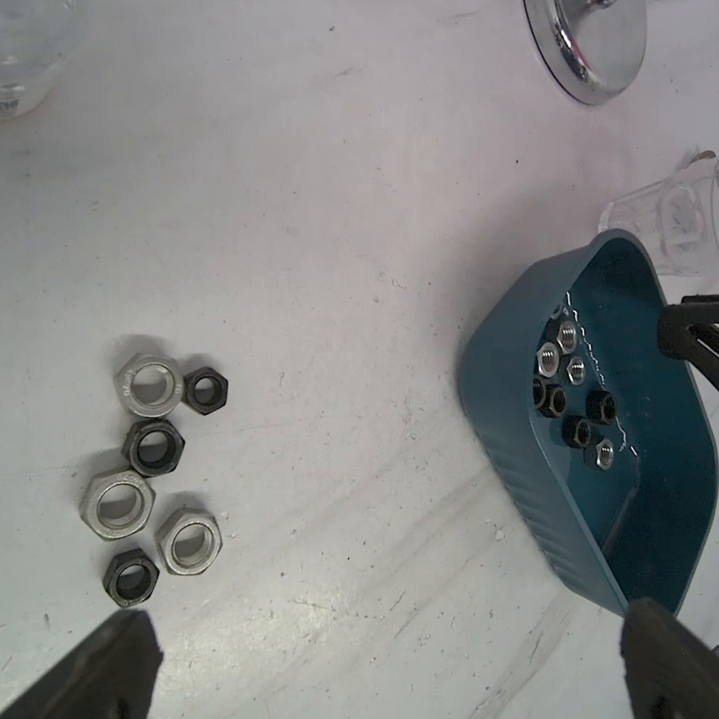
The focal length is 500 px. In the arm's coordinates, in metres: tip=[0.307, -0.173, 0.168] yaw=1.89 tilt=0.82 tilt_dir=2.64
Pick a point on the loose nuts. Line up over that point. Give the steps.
Loose nuts: at (115, 505)
Going straight down, the gripper lands at: (158, 486)
Error right in the picture: about -0.017 m
Error up in the picture: about -0.005 m
Picture right, in the arm's axes = (cos(yaw), sin(yaw)) = (cos(1.89), sin(1.89)) = (-0.314, 0.949)
Picture up, in the arm's axes = (-sin(yaw), cos(yaw)) = (-0.949, -0.314)
Move = error right * picture right + error up * picture up = -0.017 * (-0.314, 0.949) + (-0.005) * (-0.949, -0.314) = (0.010, -0.015) m
Goal = tip + move = (0.307, -0.173) + (0.010, -0.015) = (0.317, -0.188) m
Distance to move = sqrt(0.010^2 + (-0.015)^2) = 0.018 m
Lined up before moving (within 0.02 m)? 0.018 < 0.02, so yes
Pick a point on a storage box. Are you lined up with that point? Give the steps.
Storage box: at (499, 420)
Going straight down, the gripper lands at: (158, 486)
Error right in the picture: about 0.171 m
Error up in the picture: about 0.019 m
Picture right, in the arm's axes = (cos(yaw), sin(yaw)) = (cos(1.89), sin(1.89)) = (-0.314, 0.949)
Picture up, in the arm's axes = (-sin(yaw), cos(yaw)) = (-0.949, -0.314)
Move = error right * picture right + error up * picture up = 0.171 * (-0.314, 0.949) + 0.019 * (-0.949, -0.314) = (-0.072, 0.156) m
Goal = tip + move = (0.307, -0.173) + (-0.072, 0.156) = (0.235, -0.017) m
Distance to move = sqrt((-0.072)^2 + 0.156^2) = 0.172 m
Lined up (within 0.02 m)? 0.172 >= 0.02, so no
